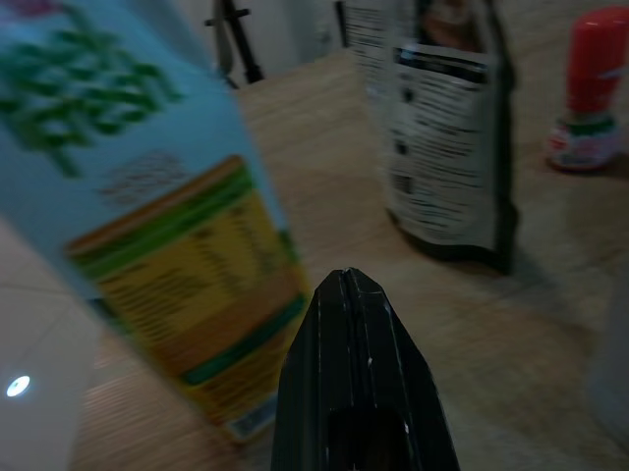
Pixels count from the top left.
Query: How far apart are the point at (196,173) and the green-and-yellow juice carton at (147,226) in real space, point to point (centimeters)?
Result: 1.9 cm
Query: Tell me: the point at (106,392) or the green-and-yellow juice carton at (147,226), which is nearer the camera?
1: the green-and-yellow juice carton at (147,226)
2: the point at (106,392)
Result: 1
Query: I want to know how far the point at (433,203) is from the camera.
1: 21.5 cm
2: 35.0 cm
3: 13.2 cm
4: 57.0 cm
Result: 1
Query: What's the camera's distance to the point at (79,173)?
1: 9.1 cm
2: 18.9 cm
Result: 1
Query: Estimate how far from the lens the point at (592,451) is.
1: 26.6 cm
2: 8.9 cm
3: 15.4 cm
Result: 3
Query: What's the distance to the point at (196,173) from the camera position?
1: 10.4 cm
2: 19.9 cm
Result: 1
